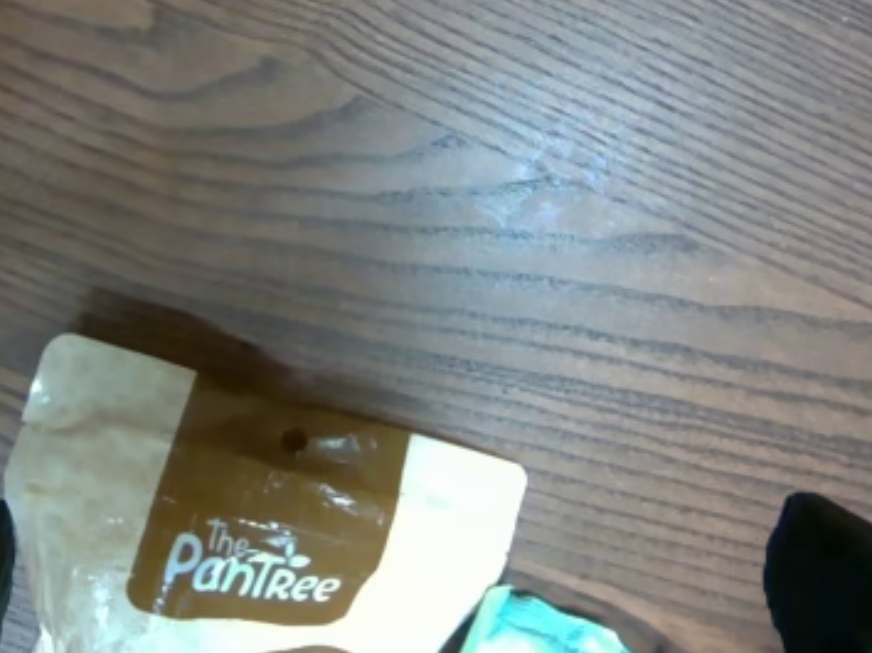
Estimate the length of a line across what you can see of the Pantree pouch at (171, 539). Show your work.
True span: about 14.3 cm
Edge pixels: (5, 491), (460, 623)
Apparent span = sqrt((460 - 5)^2 + (623 - 491)^2) = 474 px
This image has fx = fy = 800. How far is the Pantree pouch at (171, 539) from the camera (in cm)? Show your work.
Distance = focal length * true span / apparent span = 800 * 14.3 / 474 = 24.1 cm
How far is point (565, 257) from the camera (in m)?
0.258
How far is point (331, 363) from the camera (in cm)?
25.7
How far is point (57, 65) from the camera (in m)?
0.242
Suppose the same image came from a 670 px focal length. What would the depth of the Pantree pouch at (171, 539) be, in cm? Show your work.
Distance = focal length * true span / apparent span = 670 * 14.3 / 474 = 20.2 cm
